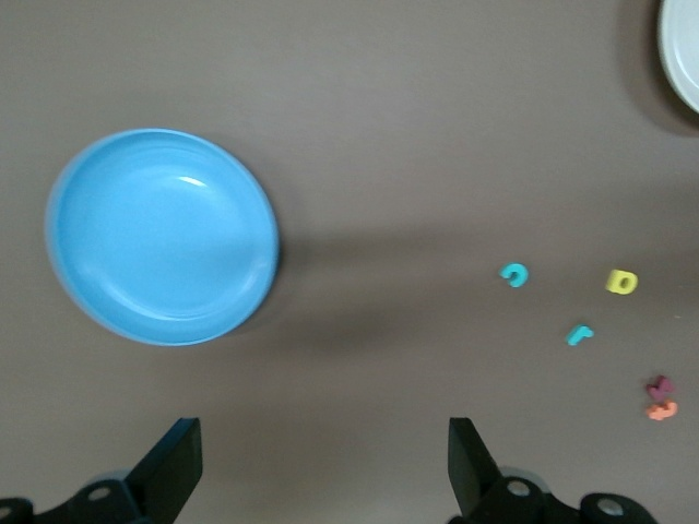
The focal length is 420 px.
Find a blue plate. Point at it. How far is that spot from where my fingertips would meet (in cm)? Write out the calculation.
Where the fingertips would meet: at (326, 426), depth ≈ 16.4 cm
Blue plate: at (164, 239), depth ≈ 39.3 cm
Forward = object depth - fingertip depth = 39.3 - 16.4 = 22.9 cm
Right of the fingertips ≈ -16.5 cm
Down from the fingertips ≈ -8.8 cm
Straight-line distance = sqrt(forward^2 + right^2 + down^2) = sqrt(22.9^2 + (-16.5)^2 + (-8.8)^2) = 29.6 cm
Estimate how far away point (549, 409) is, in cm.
47.2
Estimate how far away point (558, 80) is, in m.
0.389
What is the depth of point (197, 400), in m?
0.440
